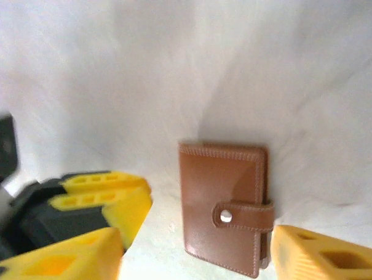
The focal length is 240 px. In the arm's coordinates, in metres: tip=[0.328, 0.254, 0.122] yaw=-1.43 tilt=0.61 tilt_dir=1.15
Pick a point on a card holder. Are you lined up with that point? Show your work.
Card holder: pixel (225, 203)
Going straight down, the gripper lands at: (264, 179)
Offset right in the image: about -0.028 m
Offset up in the image: about -0.022 m
Image right, in the arm's axes = (cos(yaw), sin(yaw)) = (cos(-1.43), sin(-1.43)) = (0.140, -0.990)
Image up, in the arm's axes = (-sin(yaw), cos(yaw)) = (0.990, 0.140)
Move = offset right * image right + offset up * image up = -0.028 * (0.140, -0.990) + (-0.022) * (0.990, 0.140) = (-0.026, 0.025) m
Target = tip + move = (0.328, 0.254) + (-0.026, 0.025) = (0.302, 0.279) m
Distance to move = sqrt((-0.026)^2 + 0.025^2) = 0.036 m
Lined up (within 0.02 m)? 0.036 >= 0.02, so no
